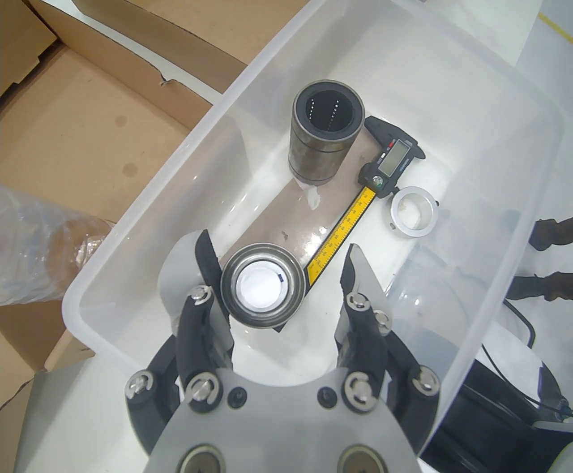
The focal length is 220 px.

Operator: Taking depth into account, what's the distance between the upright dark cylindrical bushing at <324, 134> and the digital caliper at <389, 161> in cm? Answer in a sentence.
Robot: I'd say 9.6 centimeters.
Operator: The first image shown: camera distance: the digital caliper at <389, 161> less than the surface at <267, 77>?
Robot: No.
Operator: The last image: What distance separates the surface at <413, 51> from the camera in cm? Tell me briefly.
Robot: 18.6 centimeters, roughly.
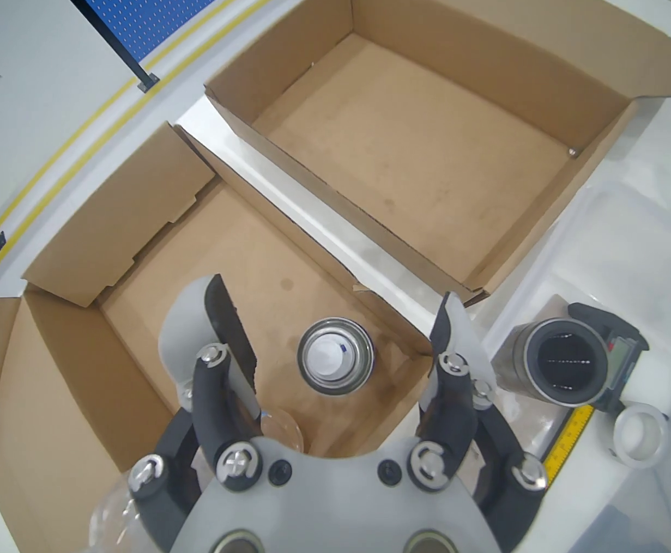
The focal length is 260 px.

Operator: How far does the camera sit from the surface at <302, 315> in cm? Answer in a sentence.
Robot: The depth is 24.3 centimeters.
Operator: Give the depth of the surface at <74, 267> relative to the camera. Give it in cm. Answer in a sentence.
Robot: The camera is 24.5 centimeters from the surface at <74, 267>.
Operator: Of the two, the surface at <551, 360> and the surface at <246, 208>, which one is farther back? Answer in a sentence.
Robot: The surface at <246, 208> is the more distant one.
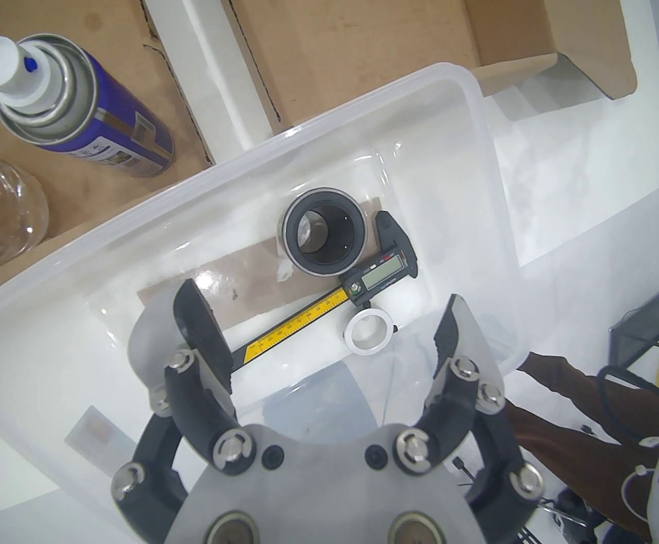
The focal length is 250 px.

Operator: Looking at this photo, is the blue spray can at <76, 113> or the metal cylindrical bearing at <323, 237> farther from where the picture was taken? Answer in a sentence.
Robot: The metal cylindrical bearing is further.
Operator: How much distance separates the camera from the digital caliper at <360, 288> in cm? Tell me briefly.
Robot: Approximately 21.8 centimeters.
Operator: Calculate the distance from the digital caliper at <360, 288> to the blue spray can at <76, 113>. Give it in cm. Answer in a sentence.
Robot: I get 19.7 centimeters.
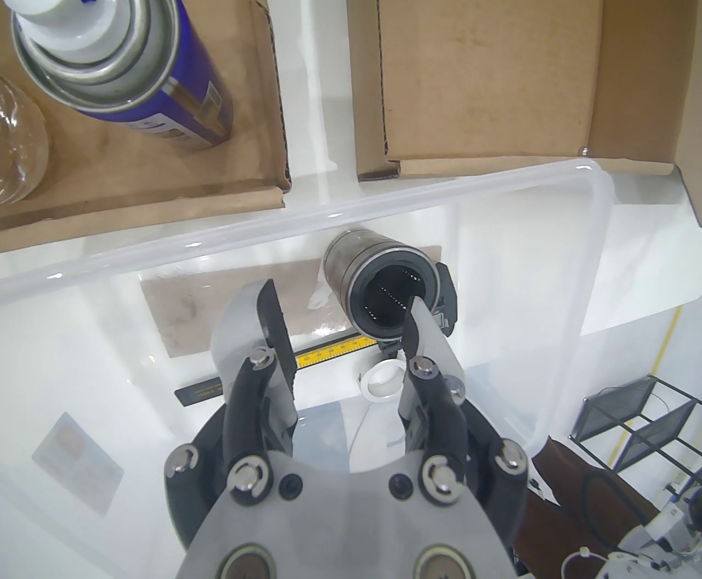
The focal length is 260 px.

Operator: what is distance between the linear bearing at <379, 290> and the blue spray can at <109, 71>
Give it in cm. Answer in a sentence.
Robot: It's about 12.5 centimeters.
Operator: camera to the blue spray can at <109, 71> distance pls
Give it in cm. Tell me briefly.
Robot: About 5.9 centimeters from the camera.
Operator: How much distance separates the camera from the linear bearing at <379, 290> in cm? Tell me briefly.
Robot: Roughly 14.1 centimeters from the viewpoint.
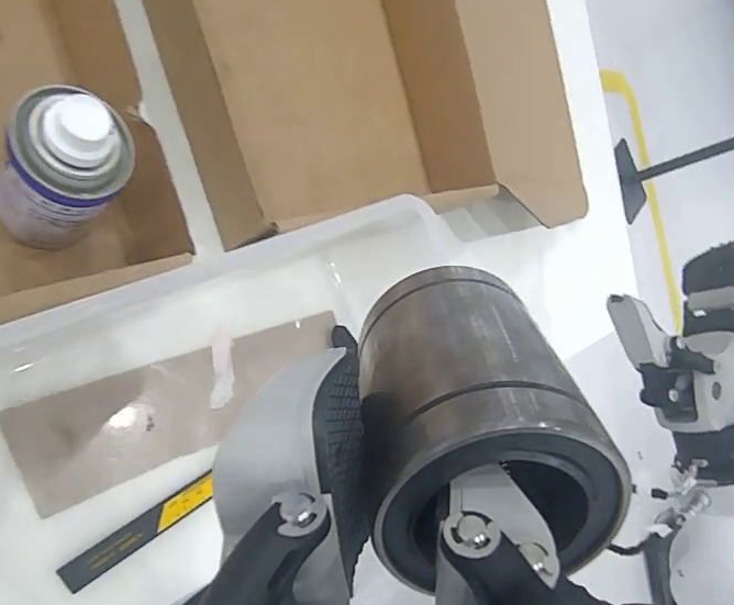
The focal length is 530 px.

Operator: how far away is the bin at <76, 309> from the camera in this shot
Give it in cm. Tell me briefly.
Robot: Somewhere near 20.4 centimeters.
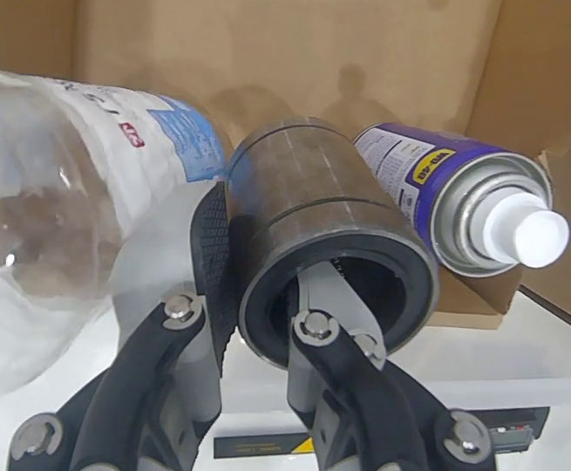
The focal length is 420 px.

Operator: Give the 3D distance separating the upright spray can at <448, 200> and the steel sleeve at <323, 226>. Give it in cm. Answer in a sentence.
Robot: I'd say 5.4 centimeters.
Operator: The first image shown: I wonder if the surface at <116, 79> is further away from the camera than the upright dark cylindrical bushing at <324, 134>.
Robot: Yes.
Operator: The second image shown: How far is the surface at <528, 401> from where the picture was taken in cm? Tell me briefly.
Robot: Roughly 19.7 centimeters.
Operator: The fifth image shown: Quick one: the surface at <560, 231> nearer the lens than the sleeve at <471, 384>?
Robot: No.
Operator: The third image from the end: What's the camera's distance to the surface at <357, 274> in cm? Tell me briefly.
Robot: Depth: 12.3 centimeters.
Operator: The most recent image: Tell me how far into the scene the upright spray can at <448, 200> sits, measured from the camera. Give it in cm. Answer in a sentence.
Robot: The upright spray can at <448, 200> sits about 13.8 centimeters away.
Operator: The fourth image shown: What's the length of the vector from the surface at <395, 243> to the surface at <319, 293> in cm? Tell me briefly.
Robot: Straight line: 8.6 centimeters.
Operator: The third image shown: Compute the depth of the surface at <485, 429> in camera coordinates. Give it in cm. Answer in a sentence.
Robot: It's about 7.5 centimeters away.
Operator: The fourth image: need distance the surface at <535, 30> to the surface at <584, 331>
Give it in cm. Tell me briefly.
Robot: Looks like 30.9 centimeters.
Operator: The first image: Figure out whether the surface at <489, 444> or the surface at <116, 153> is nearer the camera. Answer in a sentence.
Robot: The surface at <116, 153> is the nearer one.
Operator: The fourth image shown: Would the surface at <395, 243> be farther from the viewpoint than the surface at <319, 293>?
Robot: No.
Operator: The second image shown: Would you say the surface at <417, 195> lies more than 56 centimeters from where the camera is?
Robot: No.
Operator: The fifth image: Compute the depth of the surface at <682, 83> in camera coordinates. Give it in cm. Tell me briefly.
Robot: Roughly 303.5 centimeters.
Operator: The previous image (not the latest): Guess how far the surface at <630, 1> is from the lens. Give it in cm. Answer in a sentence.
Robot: That's 268.0 centimeters.
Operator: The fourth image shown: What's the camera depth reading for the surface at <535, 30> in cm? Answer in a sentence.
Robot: Its depth is about 16.1 centimeters.
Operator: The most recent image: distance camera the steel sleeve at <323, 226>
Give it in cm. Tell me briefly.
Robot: Estimated at 10.7 centimeters.
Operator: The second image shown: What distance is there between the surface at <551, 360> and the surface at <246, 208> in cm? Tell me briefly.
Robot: Estimated: 29.1 centimeters.
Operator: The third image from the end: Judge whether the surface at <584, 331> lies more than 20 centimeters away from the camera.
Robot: Yes.
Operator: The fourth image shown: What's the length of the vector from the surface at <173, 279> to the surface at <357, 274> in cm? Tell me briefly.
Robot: Just about 12.7 centimeters.
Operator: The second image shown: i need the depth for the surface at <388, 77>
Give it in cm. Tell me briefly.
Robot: Depth: 30.5 centimeters.
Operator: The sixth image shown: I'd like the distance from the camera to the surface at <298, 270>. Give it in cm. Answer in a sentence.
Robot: Its depth is about 11.0 centimeters.
